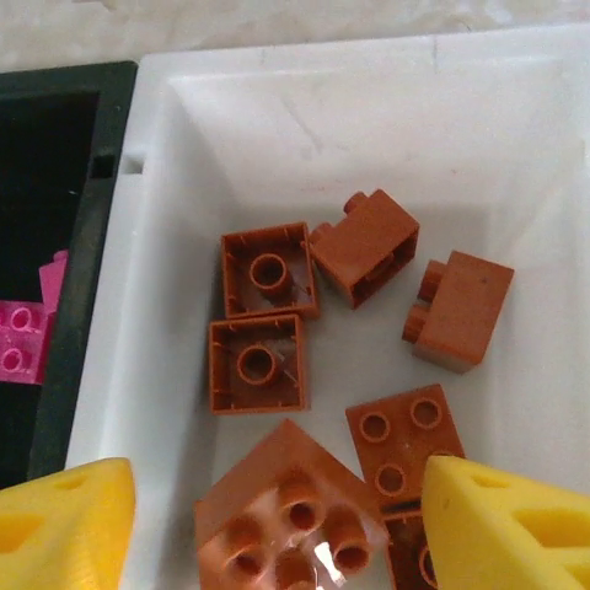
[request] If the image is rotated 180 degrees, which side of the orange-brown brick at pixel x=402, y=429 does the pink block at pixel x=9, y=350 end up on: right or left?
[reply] right
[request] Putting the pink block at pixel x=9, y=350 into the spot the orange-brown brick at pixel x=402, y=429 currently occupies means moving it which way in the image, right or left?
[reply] right
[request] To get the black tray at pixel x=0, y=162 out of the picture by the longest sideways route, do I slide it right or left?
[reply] right
